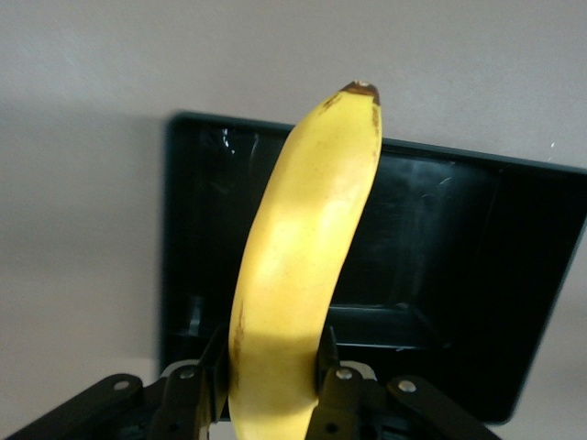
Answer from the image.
Looking at this photo, what's the depth of the box seen at 440,266 in meters? Digits only.
Answer:
0.384
The point at 14,98: less than 0.1 m from camera?
Answer:
No.
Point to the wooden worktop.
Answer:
No wooden worktop in this image.
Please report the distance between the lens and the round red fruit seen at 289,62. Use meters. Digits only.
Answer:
Not in this picture.
